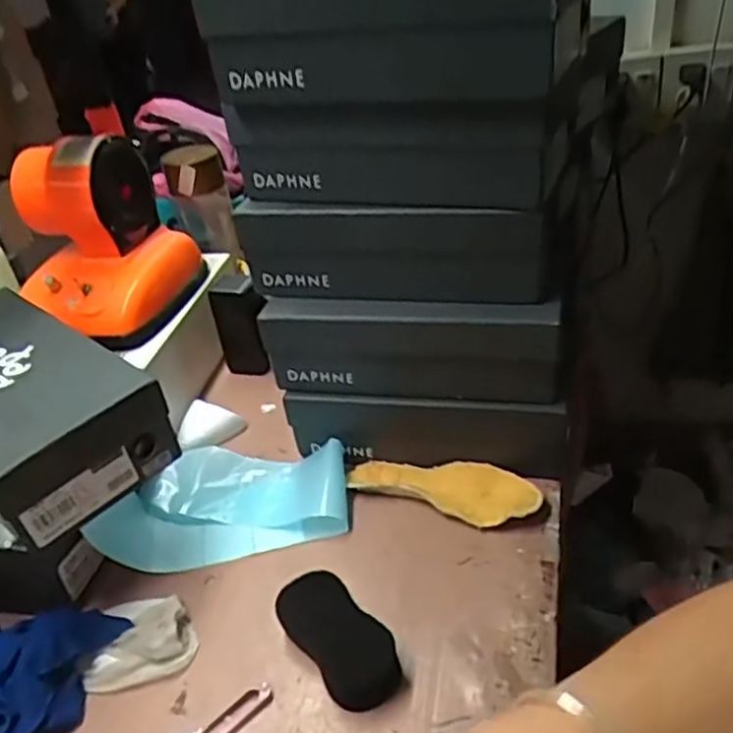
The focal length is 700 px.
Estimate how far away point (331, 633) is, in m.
0.572
